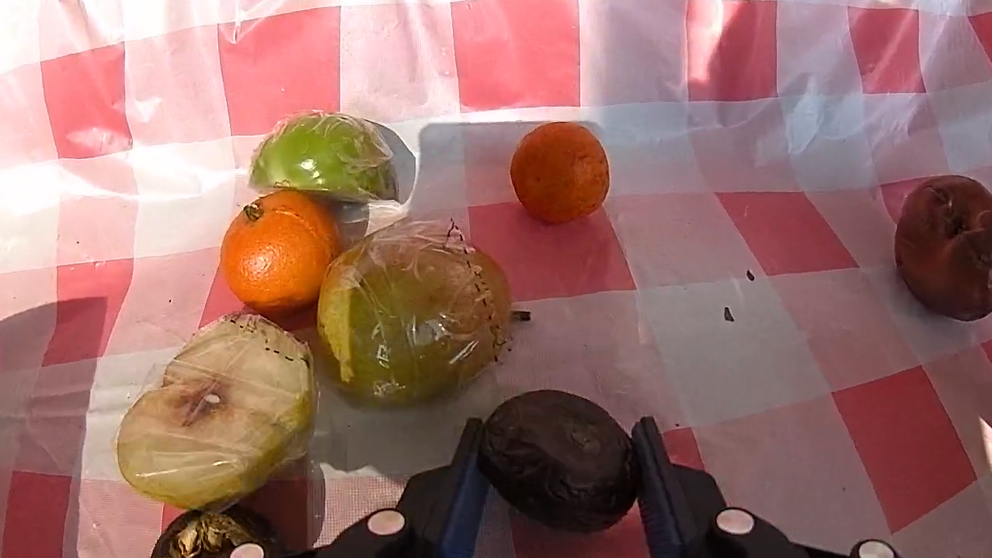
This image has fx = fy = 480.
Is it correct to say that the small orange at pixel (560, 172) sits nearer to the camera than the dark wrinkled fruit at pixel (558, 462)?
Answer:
No.
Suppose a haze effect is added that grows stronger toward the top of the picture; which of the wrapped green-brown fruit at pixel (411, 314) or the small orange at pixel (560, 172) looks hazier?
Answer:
The small orange.
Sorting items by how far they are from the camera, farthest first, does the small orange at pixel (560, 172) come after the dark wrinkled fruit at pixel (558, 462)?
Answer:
No.
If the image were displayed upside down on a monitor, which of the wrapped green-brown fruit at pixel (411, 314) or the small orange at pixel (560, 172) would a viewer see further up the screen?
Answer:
The wrapped green-brown fruit.
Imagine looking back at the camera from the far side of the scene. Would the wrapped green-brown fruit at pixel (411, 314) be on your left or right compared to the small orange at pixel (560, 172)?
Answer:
Right.
